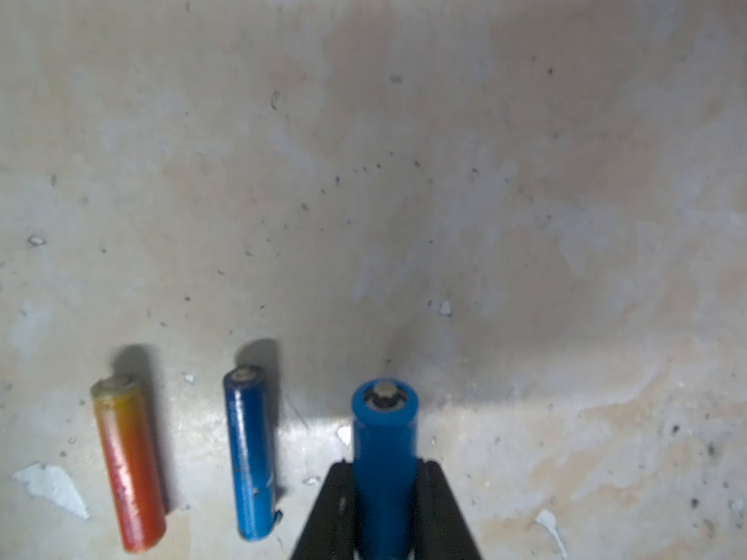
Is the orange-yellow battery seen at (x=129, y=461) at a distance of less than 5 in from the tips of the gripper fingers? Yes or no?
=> yes
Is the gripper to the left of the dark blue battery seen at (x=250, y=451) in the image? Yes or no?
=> no
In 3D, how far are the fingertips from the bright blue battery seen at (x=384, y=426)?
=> 0.03 m
